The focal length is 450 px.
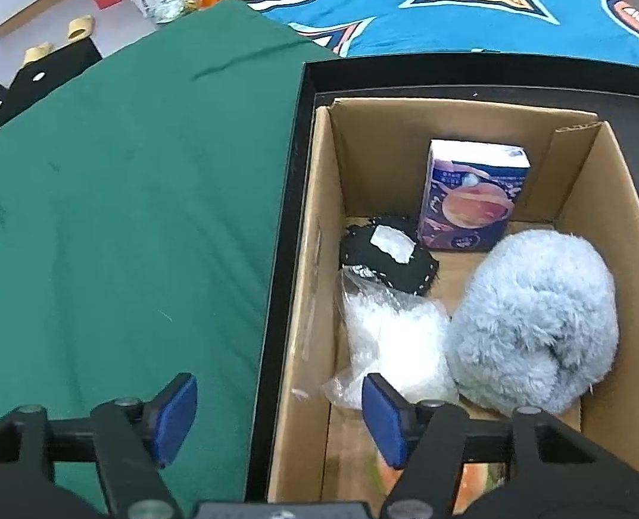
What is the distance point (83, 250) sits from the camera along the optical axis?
0.33m

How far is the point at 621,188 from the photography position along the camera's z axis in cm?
17.4

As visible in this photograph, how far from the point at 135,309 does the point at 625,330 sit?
0.990ft

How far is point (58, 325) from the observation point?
0.30 metres

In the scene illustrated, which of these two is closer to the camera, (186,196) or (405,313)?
(405,313)

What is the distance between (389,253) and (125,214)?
22.9 cm

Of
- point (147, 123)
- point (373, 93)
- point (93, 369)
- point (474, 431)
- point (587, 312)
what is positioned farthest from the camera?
point (147, 123)

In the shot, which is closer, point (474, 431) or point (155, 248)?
point (474, 431)

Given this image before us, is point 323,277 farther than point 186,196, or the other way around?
point 186,196

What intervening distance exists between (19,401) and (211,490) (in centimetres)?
17.5

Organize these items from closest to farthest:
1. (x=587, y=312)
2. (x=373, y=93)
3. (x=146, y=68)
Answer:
(x=587, y=312)
(x=373, y=93)
(x=146, y=68)

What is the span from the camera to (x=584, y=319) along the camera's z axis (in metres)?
0.16

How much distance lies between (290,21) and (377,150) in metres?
0.32

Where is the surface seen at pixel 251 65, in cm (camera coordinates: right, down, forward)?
(-6.6, -19.9, 42.1)

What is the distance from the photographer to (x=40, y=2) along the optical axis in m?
1.82

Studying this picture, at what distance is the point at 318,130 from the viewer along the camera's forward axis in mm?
202

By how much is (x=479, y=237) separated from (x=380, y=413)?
0.535 ft

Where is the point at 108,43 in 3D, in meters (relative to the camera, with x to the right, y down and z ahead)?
(-0.786, -0.843, 1.415)

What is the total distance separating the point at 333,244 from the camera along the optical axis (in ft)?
0.72

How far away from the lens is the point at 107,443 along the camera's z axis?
74mm

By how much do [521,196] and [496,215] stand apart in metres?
0.04

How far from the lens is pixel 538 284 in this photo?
0.17m

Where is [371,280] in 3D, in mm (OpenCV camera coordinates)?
(25, 10, 215)
